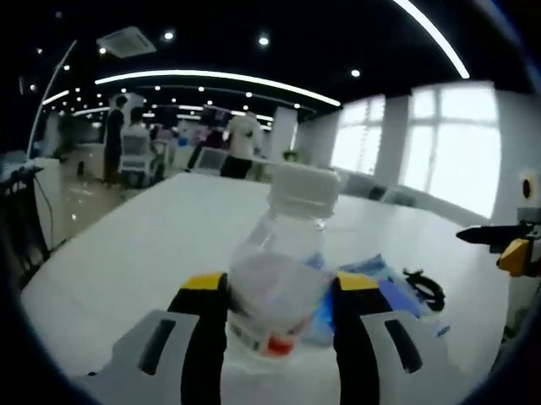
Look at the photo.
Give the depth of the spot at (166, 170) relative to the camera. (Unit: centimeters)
339.1 cm

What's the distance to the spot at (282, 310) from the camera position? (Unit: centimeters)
7.3 cm

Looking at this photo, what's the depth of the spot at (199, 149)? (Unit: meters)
2.026 m

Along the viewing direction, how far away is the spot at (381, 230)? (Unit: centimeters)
56.2 cm

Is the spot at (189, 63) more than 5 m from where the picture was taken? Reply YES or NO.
NO

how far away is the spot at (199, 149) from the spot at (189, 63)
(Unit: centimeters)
266.5 cm

